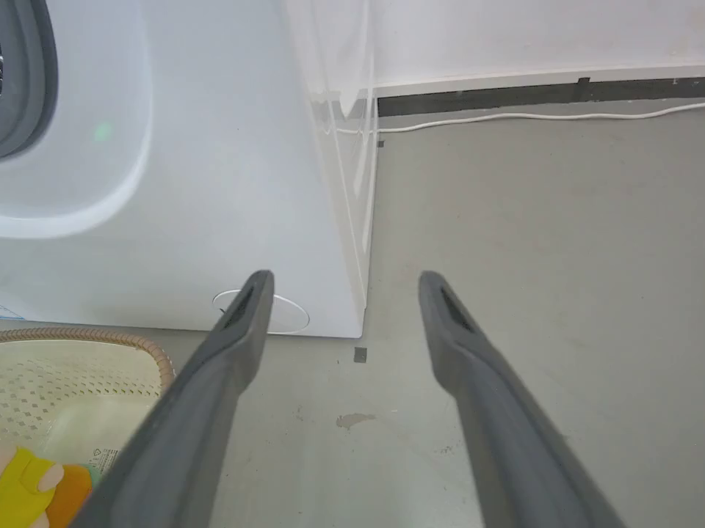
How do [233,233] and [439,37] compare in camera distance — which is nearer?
[233,233]

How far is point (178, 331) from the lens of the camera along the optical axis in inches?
20.32

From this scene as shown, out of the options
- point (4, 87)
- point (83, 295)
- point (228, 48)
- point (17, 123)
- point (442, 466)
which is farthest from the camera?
point (83, 295)

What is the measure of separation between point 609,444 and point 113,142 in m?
0.548

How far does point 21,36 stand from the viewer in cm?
19.5

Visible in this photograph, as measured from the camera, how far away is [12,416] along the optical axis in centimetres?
41.8

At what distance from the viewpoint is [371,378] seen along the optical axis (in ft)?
1.499

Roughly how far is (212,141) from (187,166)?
0.110 feet

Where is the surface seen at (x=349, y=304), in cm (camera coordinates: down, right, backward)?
(4.3, -0.5, -38.4)

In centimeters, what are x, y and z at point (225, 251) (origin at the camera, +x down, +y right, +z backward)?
(-1.1, -11.8, -32.4)

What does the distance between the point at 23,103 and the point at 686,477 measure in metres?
0.666

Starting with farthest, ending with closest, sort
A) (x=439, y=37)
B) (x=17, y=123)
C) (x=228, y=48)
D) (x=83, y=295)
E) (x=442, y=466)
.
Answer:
1. (x=439, y=37)
2. (x=83, y=295)
3. (x=442, y=466)
4. (x=17, y=123)
5. (x=228, y=48)

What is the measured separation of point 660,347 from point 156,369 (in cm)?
58.7

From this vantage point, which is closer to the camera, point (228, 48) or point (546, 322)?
point (228, 48)

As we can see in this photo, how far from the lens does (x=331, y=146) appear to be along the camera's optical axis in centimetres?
25.8

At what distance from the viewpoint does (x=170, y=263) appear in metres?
0.348

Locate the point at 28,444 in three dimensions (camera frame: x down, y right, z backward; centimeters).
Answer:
(23.5, -42.0, -43.1)

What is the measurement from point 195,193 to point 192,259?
94mm

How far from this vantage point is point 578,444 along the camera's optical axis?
389 mm

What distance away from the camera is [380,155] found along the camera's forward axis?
705 mm

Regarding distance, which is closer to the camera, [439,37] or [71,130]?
[71,130]

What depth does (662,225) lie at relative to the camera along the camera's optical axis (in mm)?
532

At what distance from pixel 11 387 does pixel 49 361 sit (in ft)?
0.230
